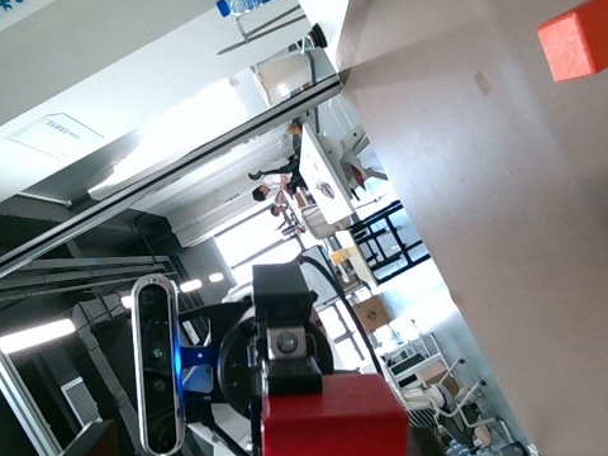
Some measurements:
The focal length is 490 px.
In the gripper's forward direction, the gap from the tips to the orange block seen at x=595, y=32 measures 21 cm.
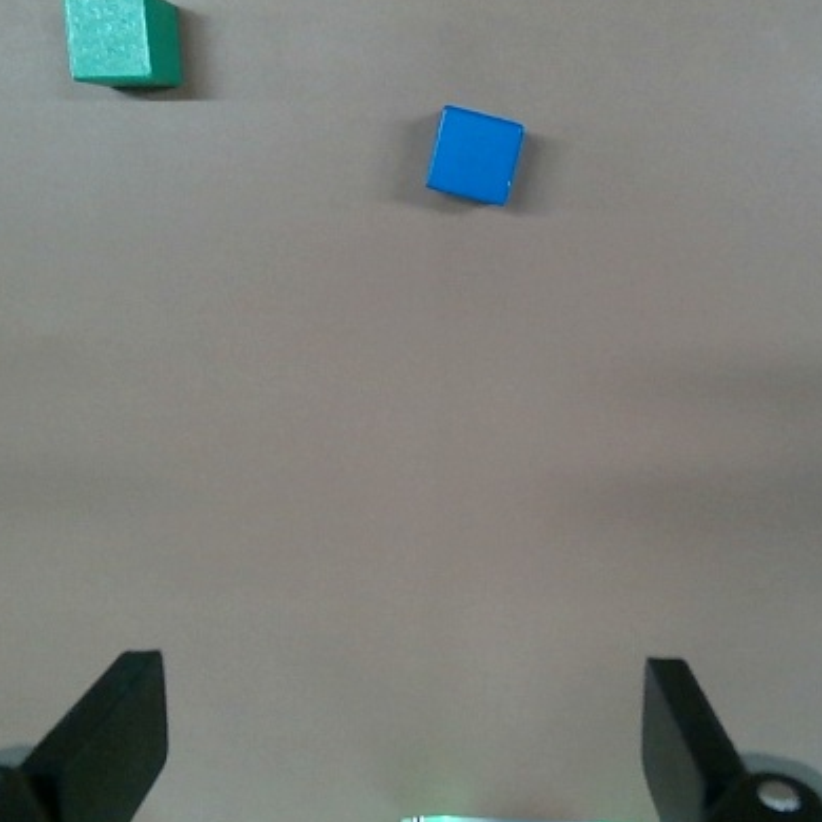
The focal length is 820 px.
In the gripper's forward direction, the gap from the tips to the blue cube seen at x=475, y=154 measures 35 cm.
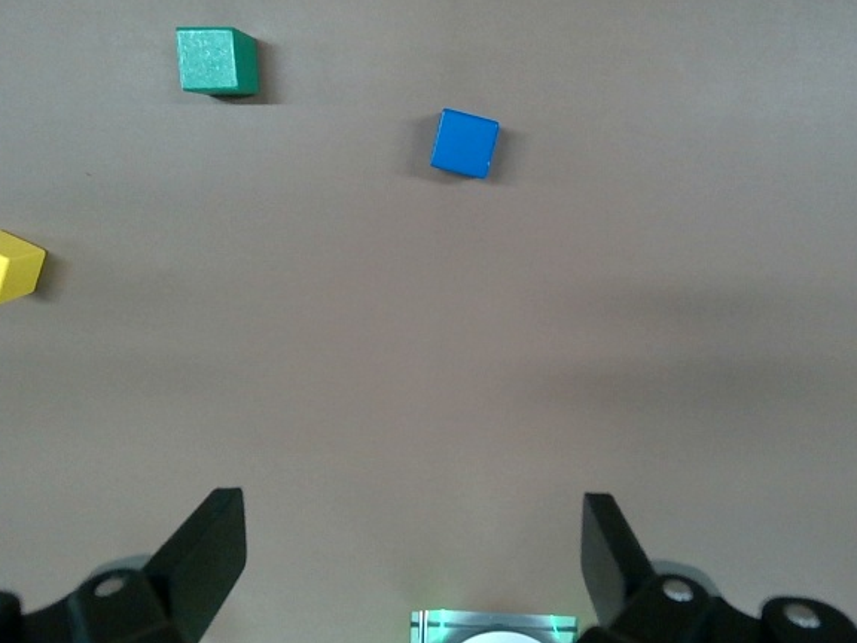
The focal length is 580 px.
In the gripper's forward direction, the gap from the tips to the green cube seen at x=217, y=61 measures 34 cm.
